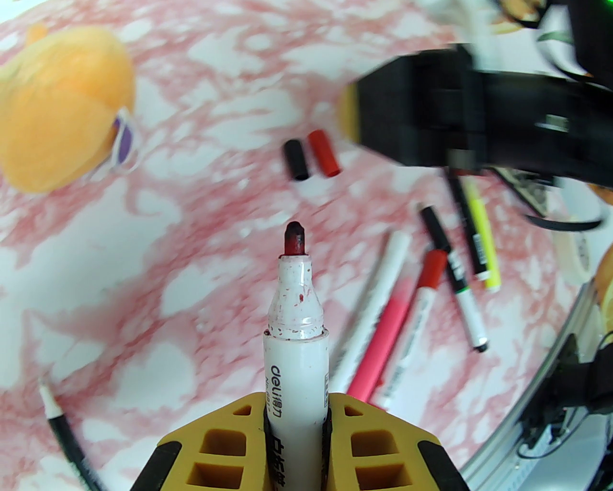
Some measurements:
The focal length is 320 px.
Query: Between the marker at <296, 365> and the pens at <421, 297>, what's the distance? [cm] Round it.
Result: about 20 cm
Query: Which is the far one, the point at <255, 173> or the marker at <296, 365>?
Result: the point at <255, 173>
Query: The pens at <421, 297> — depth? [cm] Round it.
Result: about 24 cm
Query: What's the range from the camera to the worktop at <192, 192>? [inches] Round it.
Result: about 8 in
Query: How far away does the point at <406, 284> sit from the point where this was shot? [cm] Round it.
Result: about 25 cm
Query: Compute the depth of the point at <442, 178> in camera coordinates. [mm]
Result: about 305 mm
